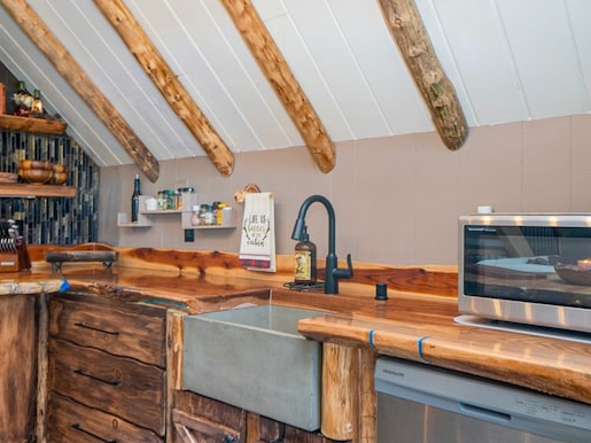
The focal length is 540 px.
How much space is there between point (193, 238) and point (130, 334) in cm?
95

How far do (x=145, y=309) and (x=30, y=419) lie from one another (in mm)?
1031

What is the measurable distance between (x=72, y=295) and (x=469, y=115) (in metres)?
2.04

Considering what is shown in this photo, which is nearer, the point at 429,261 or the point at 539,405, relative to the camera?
the point at 539,405

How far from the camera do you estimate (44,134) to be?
138 inches

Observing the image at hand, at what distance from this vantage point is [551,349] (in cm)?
131

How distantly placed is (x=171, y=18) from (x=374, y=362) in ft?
5.85

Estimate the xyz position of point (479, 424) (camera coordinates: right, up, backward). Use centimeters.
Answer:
(45, -50, -133)

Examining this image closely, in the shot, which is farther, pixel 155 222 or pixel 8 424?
pixel 155 222

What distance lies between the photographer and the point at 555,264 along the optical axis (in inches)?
57.3

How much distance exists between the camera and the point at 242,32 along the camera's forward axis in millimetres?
2204

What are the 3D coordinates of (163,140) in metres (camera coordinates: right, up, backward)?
(-0.79, 0.48, -3.21)

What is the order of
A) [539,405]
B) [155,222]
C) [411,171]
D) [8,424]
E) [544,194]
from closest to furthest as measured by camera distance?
[539,405], [544,194], [411,171], [8,424], [155,222]

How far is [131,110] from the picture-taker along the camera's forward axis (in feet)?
10.2

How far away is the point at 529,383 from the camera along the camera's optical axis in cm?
120

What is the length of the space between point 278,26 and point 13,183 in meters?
1.99

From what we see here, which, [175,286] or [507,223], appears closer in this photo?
[507,223]

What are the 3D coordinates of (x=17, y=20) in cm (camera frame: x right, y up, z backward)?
(-148, 107, -286)

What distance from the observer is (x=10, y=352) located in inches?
105

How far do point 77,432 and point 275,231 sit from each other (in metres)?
1.35

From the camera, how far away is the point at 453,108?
78.2 inches

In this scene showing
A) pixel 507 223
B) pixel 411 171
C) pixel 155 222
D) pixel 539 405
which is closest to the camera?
pixel 539 405

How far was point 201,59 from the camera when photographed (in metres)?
2.54
